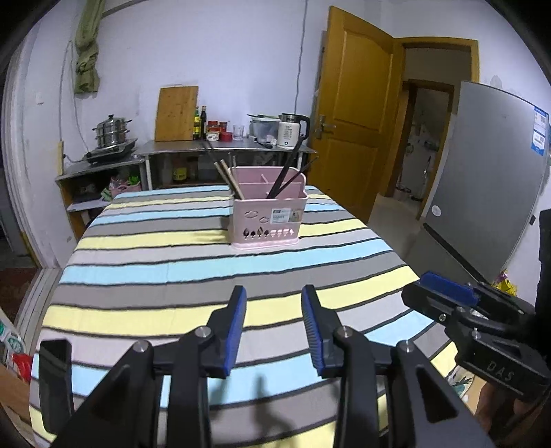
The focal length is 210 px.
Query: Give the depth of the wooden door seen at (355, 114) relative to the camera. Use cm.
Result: Roughly 135.7 centimeters.
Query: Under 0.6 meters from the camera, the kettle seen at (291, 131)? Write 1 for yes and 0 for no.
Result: 0
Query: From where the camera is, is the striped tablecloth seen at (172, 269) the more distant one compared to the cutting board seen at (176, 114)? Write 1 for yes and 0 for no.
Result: 0
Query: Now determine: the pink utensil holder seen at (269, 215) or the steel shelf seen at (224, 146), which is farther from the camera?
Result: The steel shelf is more distant.
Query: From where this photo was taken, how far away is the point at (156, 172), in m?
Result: Estimated at 1.305 meters.
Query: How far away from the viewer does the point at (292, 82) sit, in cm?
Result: It's about 140.5 centimeters away.
